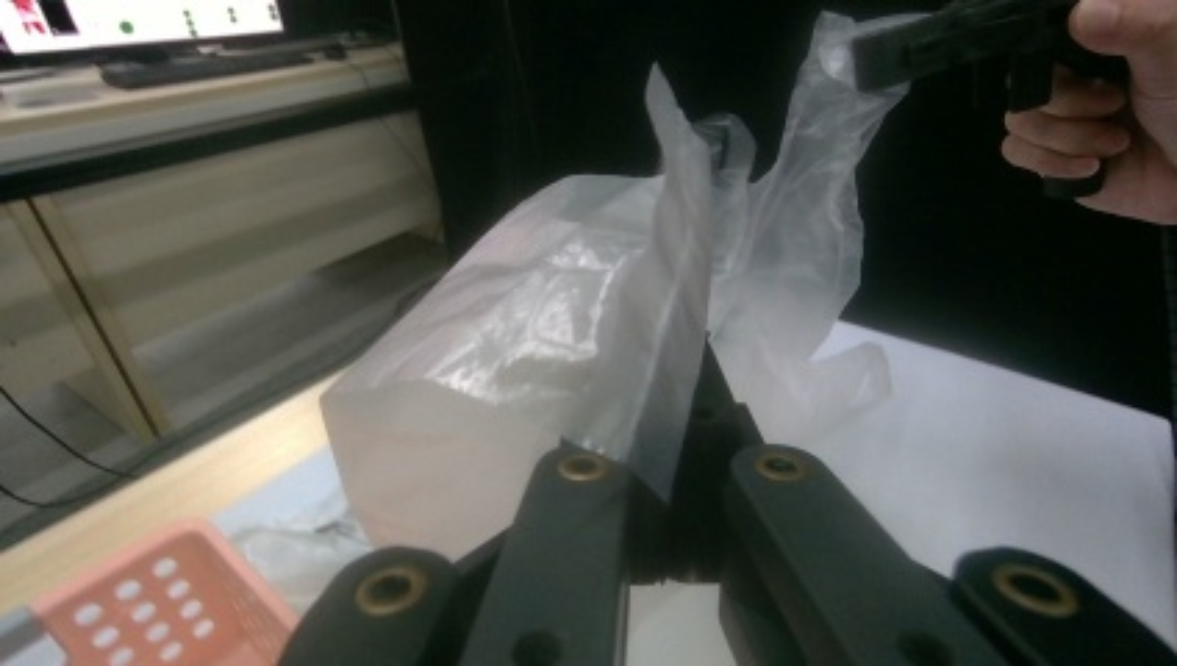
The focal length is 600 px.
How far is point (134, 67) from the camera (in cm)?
134.0
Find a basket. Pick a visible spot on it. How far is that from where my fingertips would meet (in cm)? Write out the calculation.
Where the fingertips would meet: pixel (640, 373), depth ~ 11.4 cm
Basket: pixel (173, 603), depth ~ 28.8 cm
Forward = object depth - fingertip depth = 28.8 - 11.4 = 17.4 cm
Right of the fingertips ~ -21.0 cm
Down from the fingertips ~ 12.3 cm
Straight-line distance = sqrt(forward**2 + right**2 + down**2) = sqrt(17.4**2 + (-21.0)**2 + 12.3**2) = 29.9 cm
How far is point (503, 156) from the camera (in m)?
1.559
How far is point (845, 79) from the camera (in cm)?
26.4
